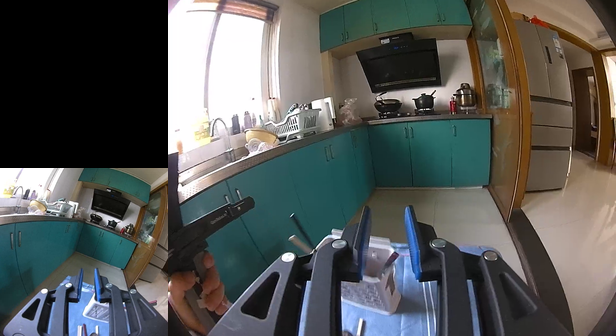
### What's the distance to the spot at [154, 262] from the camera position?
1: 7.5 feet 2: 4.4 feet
2

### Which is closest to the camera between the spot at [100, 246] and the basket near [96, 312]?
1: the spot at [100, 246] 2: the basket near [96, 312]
2

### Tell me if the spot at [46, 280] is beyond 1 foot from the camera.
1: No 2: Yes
2

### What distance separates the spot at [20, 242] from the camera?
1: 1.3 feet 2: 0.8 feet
1

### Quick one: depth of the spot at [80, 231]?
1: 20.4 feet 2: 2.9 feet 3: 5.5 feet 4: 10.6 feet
3

